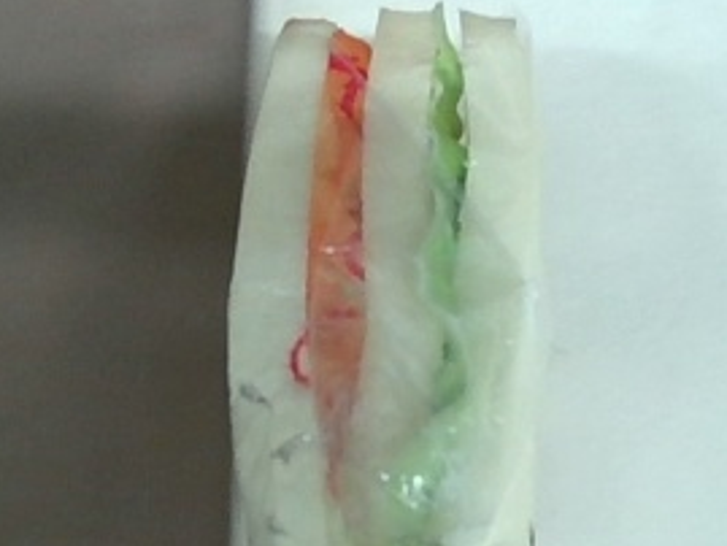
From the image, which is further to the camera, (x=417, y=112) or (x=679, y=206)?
(x=679, y=206)

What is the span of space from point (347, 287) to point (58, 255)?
0.154m

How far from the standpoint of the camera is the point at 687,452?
0.907ft

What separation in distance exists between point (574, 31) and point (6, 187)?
145 mm

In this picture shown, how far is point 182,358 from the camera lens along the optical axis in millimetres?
275

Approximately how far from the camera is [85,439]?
280 mm

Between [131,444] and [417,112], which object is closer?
[417,112]

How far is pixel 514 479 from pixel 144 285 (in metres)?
0.160

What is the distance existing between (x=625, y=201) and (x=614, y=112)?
0.075 ft

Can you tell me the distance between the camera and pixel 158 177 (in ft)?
0.869

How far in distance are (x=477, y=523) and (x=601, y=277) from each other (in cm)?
15.1

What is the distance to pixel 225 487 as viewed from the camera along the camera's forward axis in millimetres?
282

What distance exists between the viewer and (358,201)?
0.139 meters

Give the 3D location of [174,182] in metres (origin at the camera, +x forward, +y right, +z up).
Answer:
(0.265, -0.046, 0.022)

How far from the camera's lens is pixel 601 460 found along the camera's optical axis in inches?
10.91

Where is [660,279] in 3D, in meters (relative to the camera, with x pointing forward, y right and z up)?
(0.267, 0.078, -0.002)

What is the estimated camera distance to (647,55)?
0.839 feet

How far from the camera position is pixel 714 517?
280 millimetres

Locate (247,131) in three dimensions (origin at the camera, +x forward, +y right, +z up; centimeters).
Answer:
(25.7, -2.7, 3.4)
